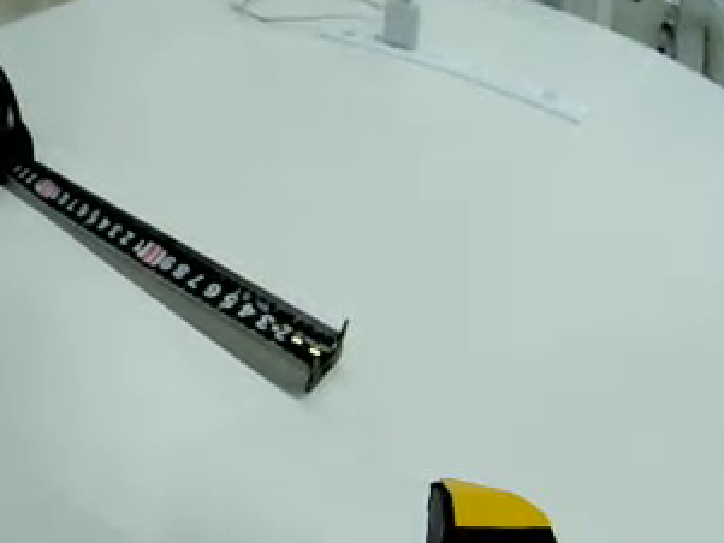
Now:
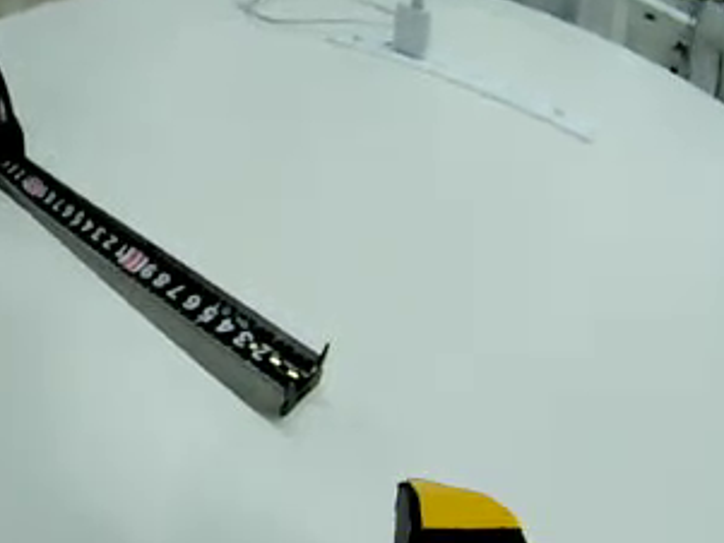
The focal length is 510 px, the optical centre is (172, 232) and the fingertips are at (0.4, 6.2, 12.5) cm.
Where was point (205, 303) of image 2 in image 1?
[226, 291]
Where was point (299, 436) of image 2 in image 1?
[322, 412]
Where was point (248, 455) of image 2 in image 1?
[268, 436]
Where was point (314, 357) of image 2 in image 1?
[334, 334]
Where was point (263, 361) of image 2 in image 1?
[286, 341]
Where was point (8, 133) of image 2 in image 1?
[17, 138]
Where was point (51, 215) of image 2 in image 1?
[66, 214]
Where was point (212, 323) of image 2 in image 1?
[234, 308]
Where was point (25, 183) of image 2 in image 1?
[37, 186]
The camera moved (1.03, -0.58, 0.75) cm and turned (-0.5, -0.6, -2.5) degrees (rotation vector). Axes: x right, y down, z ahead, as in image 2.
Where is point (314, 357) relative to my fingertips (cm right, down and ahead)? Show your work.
In image 1: (334, 334)
Lens distortion: too large to triangulate
Depth ≈ 18.5 cm
Right of the camera ≈ 5.4 cm
Down from the camera ≈ 4.7 cm
From the fingertips = (right, down, depth) - fingertips = (5.4, 4.7, 18.5) - (0.4, 6.2, 12.5) = (5.0, -1.5, 6.0) cm
Between the fingers? no
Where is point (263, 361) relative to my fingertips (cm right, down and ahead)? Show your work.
In image 1: (286, 341)
Lens distortion: small
Without the rotation = (286, 341) rotated by (0.5, 0.6, 2.5) degrees = (287, 342)
Parallax in x = 287 - 263 = 24 px
Pixels from centre = 287 - 172 = 115 px
Depth = (focal length × move right - pixels from centre × move ahead) / parallax = (510 × 1.03 - 115 × 0.75) / 24 = (525.3 - 86.25) / 24 = 439.05 / 24 = 18.3 cm
Right of the camera ≈ 3.4 cm
Down from the camera ≈ 4.8 cm
From the fingertips = (right, down, depth) - fingertips = (3.4, 4.8, 18.3) - (0.4, 6.2, 12.5) = (3.0, -1.4, 5.8) cm
Between the fingers? no
